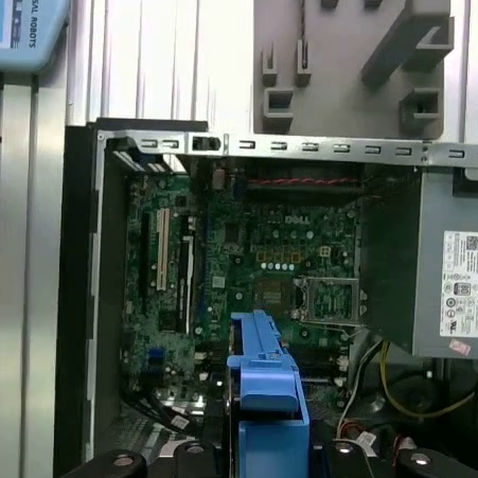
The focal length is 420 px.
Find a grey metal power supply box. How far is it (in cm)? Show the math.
Pixel: (455, 265)
Edge pixels: (440, 357), (448, 170)
Apparent size = sqrt((448 - 440)^2 + (357 - 170)^2) = 187 px
Physical size: about 13.8 cm
Depth = focal length * physical size / apparent size = 420 * 13.8 / 187 = 31.0 cm
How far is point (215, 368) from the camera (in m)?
0.44
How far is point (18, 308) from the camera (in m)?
0.47
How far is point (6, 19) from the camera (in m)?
0.44
